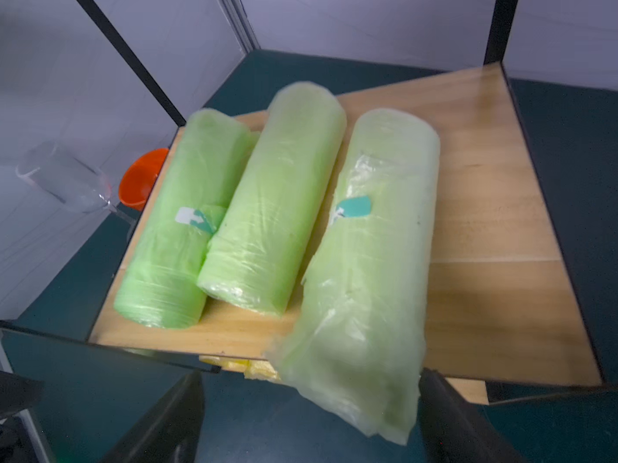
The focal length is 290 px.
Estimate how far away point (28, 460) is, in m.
0.36
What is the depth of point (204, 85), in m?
0.69
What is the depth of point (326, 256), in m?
0.14
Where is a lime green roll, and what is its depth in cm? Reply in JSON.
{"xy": [350, 356], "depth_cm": 11.4}
